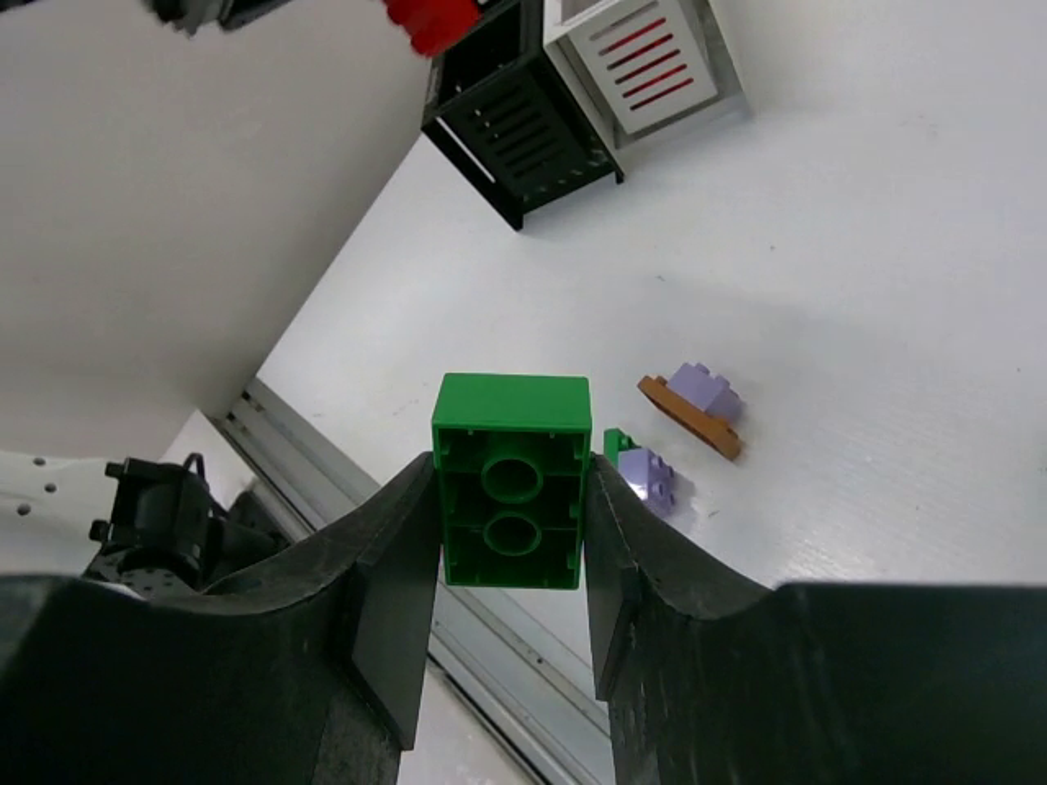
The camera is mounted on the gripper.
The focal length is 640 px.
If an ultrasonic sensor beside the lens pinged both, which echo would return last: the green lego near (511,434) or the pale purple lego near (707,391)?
the pale purple lego
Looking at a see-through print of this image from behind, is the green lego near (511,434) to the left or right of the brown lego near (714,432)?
right
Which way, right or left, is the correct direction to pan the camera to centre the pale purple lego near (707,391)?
right
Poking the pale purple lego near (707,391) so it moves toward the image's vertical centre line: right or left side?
right
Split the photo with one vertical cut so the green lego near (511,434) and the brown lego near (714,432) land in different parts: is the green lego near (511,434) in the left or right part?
left
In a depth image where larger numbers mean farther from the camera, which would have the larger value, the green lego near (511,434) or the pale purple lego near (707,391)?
the pale purple lego
